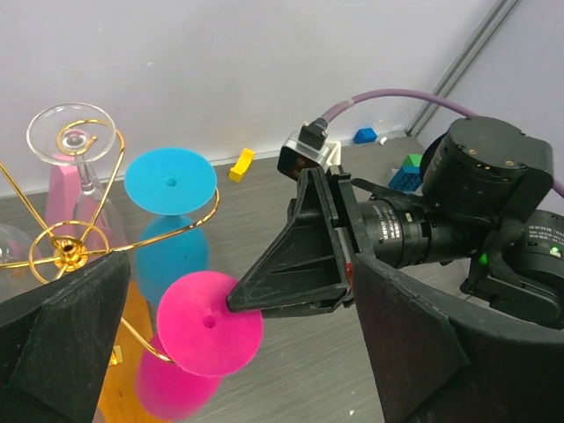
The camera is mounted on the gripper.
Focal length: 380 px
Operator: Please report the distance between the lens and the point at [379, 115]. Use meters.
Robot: Roughly 0.962 m
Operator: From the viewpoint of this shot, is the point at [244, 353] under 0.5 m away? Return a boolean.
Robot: True
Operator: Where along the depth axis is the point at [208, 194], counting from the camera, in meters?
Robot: Roughly 0.304 m
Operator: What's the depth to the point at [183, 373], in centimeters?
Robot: Roughly 29.3 cm
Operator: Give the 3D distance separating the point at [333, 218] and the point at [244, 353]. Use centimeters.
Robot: Roughly 11.2 cm
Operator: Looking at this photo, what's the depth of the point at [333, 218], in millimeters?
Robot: Roughly 276 mm
